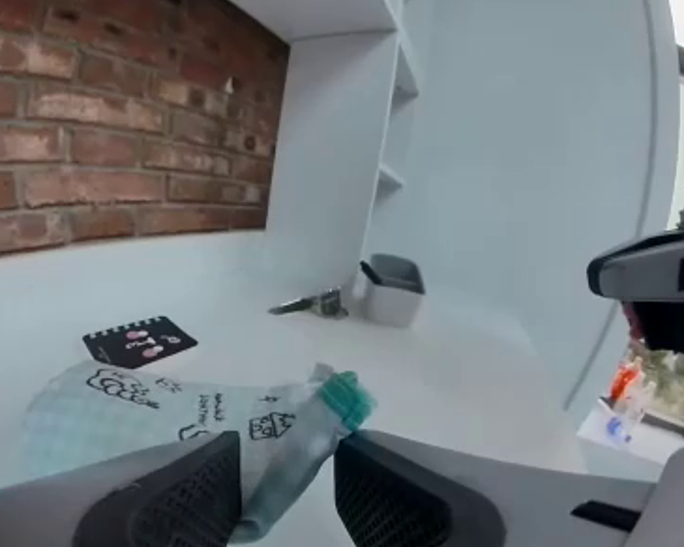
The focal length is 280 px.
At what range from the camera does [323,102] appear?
51.8cm

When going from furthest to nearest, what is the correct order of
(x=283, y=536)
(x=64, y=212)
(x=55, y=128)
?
(x=64, y=212) > (x=55, y=128) > (x=283, y=536)

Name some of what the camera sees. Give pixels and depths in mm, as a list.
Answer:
- counter (482, 360): 412 mm

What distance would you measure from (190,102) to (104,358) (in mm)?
473

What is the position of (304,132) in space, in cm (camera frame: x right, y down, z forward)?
(-6.7, -28.7, 54.3)

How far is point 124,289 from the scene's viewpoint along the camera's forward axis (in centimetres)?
31.7

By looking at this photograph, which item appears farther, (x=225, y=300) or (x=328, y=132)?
(x=328, y=132)

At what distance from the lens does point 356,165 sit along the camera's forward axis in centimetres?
52.0

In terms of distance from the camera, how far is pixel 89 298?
0.270 m

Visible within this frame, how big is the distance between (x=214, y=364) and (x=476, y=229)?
766 mm

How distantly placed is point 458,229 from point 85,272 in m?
0.837

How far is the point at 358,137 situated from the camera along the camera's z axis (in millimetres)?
509

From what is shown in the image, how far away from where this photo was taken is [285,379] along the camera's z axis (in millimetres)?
259

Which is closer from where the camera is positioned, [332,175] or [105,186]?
[105,186]

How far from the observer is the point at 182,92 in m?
0.416

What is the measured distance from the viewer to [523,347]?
1.653 ft

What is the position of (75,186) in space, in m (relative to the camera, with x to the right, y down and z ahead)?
(-0.371, -0.136, 0.291)

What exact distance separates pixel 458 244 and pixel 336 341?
57.5 centimetres
